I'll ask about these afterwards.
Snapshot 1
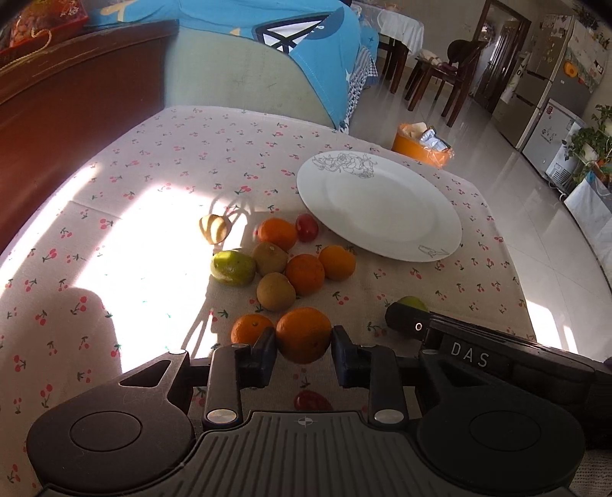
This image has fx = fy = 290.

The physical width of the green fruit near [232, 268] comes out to 0.035 meters.
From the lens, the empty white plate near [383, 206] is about 0.318 meters away.
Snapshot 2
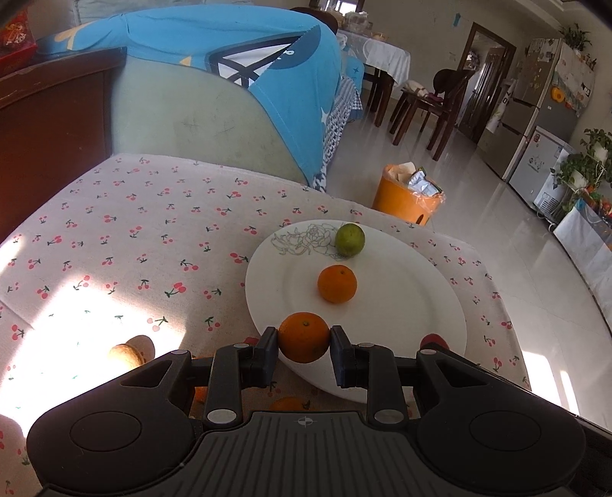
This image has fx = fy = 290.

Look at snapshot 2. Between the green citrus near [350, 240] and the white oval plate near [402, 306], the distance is 0.079 meters.
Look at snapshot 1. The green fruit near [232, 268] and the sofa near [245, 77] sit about 0.348 meters from each other.
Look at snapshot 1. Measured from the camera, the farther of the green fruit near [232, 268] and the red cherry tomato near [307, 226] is the red cherry tomato.
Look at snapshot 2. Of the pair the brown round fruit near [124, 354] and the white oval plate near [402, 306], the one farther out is the white oval plate.
